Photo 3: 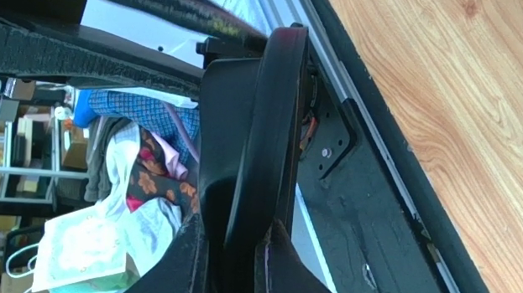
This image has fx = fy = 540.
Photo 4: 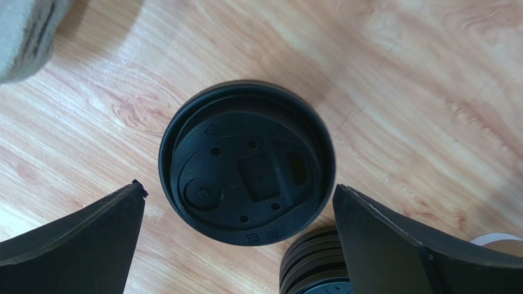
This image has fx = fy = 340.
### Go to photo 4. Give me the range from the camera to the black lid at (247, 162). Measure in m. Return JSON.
{"estimate_m": 0.15}

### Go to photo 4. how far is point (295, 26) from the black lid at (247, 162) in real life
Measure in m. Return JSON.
{"estimate_m": 0.12}

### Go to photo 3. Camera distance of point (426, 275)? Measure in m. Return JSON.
{"estimate_m": 0.46}

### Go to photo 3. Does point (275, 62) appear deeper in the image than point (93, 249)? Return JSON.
{"estimate": false}

